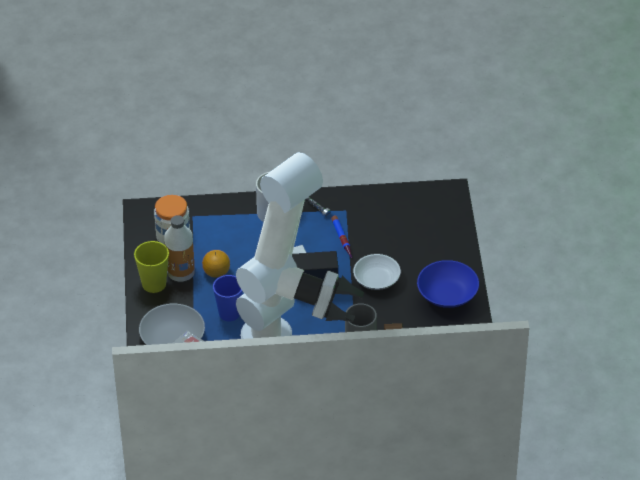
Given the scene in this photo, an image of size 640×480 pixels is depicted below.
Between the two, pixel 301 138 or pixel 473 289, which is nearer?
pixel 473 289

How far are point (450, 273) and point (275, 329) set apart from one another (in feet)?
1.521

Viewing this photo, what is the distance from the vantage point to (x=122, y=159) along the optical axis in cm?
653.1

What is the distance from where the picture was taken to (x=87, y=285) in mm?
6197

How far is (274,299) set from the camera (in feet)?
16.633

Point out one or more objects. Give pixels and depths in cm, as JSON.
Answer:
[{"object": "marker", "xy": [341, 234], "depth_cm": 544.5}, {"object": "cup", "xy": [227, 296], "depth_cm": 520.6}]

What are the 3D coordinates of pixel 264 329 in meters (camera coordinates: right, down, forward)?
(-0.123, 0.199, 5.149)

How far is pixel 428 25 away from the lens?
22.700 feet

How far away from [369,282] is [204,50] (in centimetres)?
169.5

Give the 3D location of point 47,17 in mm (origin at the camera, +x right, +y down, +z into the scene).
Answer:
(-819, -669, 6958)

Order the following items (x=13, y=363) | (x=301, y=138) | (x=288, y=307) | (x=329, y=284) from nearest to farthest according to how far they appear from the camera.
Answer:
(x=329, y=284), (x=288, y=307), (x=13, y=363), (x=301, y=138)

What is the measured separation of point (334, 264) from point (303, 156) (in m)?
0.568

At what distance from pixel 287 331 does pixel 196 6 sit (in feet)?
6.629

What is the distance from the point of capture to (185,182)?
21.211 ft

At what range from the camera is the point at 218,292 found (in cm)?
526.4

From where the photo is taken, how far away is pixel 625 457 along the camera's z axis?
577.7 cm

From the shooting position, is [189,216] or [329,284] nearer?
[329,284]

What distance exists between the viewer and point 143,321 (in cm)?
524.3
